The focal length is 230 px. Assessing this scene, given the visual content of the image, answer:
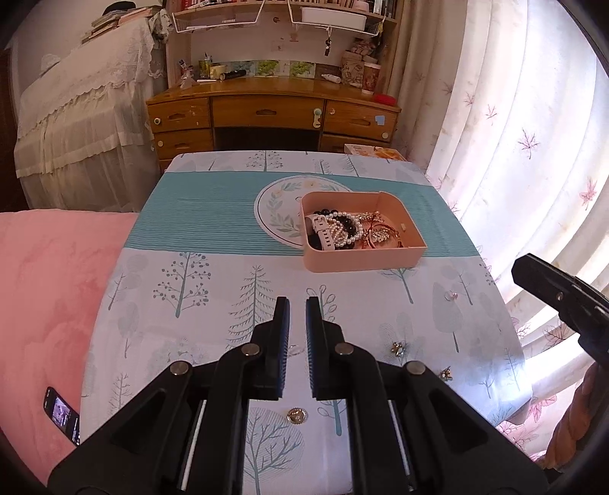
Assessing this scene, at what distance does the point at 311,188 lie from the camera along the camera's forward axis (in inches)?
19.29

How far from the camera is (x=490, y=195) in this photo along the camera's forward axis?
46.6 cm

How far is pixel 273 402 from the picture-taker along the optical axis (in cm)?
21.6

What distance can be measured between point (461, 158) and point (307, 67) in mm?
1195

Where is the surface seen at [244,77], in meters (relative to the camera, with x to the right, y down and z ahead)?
(-0.345, -1.040, 1.215)

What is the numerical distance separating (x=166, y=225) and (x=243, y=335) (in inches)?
10.06

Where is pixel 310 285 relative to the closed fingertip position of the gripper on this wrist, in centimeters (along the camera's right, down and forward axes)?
(1.7, 3.0, 19.8)

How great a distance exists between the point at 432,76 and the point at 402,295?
965 millimetres

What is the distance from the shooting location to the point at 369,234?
1.245 ft

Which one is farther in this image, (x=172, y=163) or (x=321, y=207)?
(x=172, y=163)

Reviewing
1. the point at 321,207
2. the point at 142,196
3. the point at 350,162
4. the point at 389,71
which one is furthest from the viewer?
the point at 142,196

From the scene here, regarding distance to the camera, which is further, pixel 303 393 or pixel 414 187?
pixel 414 187

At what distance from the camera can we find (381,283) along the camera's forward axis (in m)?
0.339

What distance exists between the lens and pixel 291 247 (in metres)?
0.375

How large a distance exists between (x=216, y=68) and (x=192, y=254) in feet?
4.502

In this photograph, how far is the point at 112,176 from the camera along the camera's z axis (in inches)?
40.56

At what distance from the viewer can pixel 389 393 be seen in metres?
0.065

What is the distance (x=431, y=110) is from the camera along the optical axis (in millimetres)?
764

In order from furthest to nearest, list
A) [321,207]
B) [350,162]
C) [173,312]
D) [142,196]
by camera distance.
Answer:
[142,196], [350,162], [321,207], [173,312]

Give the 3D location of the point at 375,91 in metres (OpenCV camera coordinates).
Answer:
(0.428, -0.829, 1.078)

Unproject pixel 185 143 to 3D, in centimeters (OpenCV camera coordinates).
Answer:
(-59.2, -50.2, 104.8)

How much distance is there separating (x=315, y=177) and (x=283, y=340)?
471 millimetres

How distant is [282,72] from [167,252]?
1470 millimetres

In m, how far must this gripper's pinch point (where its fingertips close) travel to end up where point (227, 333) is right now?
0.185

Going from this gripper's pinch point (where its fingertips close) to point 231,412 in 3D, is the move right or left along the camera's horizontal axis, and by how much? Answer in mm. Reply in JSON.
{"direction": "left", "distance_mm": 18}

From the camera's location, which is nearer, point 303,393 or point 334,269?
point 303,393

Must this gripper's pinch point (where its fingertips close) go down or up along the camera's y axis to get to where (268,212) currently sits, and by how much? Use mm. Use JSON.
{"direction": "up", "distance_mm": 85}
